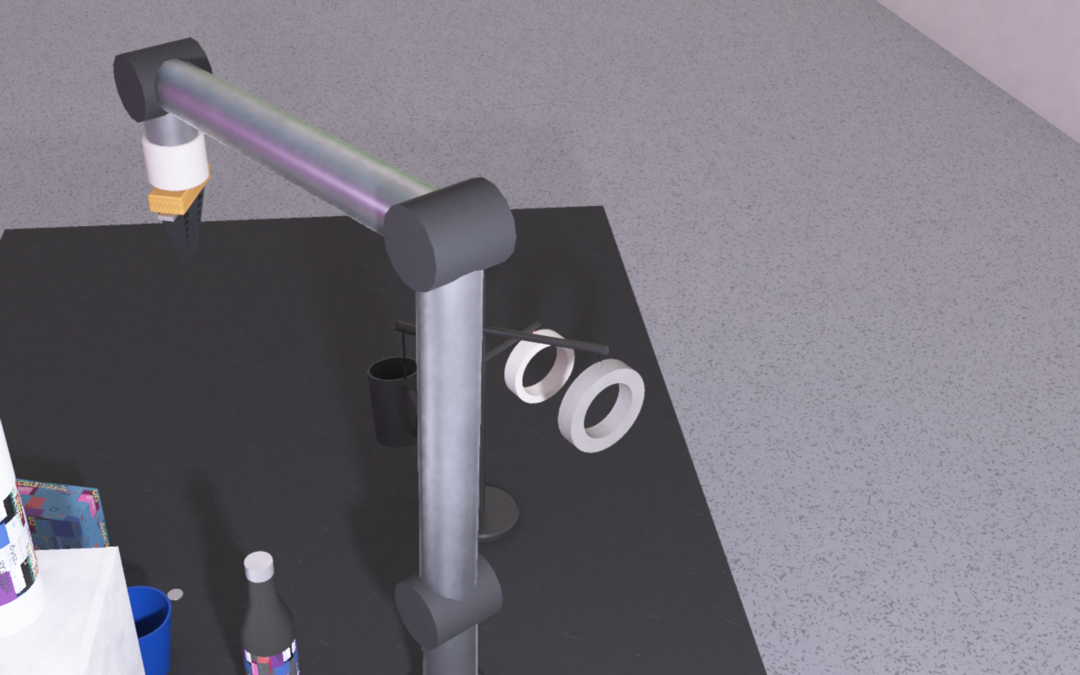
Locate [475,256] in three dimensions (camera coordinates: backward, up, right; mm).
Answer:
(-1124, 69, -56)

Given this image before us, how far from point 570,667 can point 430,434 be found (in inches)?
19.07

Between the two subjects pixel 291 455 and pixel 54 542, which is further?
pixel 291 455

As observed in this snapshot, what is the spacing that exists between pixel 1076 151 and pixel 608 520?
10.886ft

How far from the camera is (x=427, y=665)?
1443 mm

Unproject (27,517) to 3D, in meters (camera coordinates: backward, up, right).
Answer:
(-1.649, -0.227, -0.647)

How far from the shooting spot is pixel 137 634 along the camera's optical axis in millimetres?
1582

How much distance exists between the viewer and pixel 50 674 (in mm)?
1226

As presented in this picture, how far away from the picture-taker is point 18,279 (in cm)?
228.9

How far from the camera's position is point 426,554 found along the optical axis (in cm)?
134.4

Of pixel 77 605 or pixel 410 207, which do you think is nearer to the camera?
pixel 410 207

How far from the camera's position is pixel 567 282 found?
91.62 inches

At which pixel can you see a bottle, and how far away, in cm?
[267, 623], 142.4 cm

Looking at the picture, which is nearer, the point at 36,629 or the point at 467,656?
the point at 36,629

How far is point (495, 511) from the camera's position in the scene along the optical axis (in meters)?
1.799

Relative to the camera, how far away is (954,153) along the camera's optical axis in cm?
445.3

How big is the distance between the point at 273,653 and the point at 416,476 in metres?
0.476

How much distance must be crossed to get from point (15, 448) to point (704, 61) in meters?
3.678
